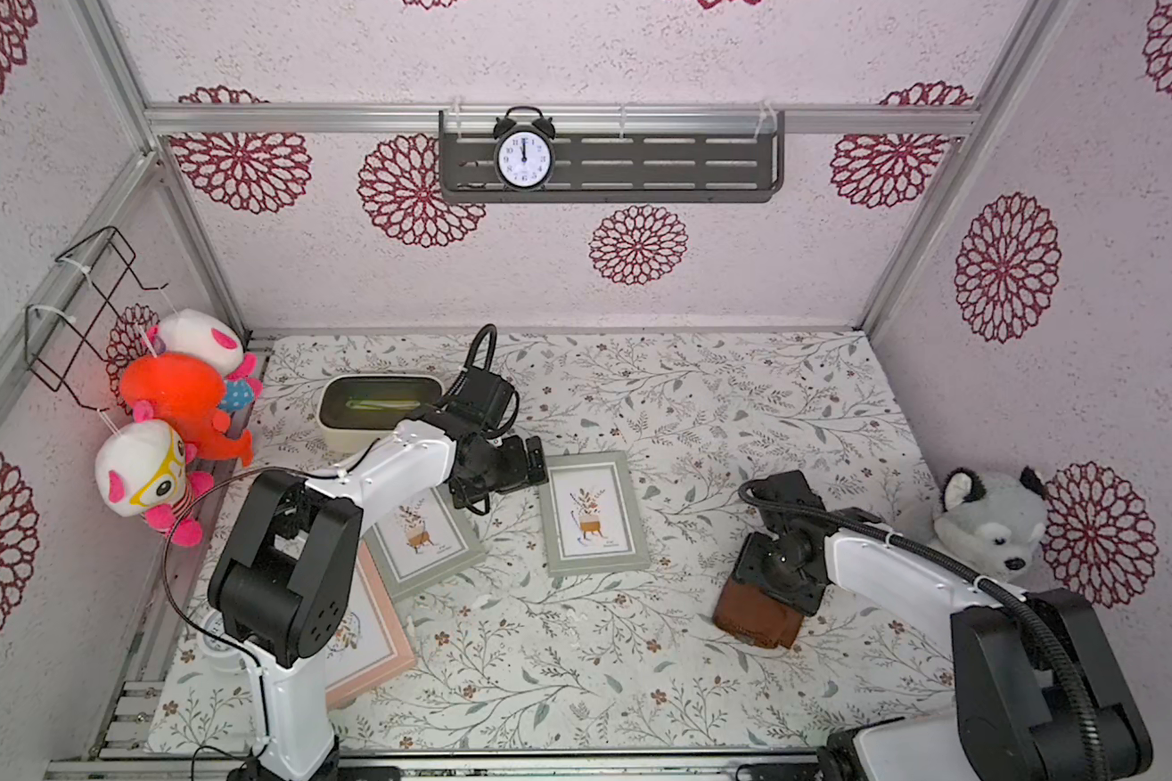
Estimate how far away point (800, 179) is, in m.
1.05
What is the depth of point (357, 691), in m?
0.82
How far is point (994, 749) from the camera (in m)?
0.47
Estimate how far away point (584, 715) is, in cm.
82.1
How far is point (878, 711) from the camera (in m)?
0.82
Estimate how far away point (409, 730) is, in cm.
80.8
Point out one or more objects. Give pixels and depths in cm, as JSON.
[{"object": "black alarm clock", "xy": [523, 153], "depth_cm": 91.2}]
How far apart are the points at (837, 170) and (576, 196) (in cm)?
42.7
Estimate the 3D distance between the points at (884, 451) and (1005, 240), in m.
0.35
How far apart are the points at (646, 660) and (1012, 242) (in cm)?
76.7
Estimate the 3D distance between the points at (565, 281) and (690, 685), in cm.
69.6
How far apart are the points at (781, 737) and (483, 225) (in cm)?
85.5
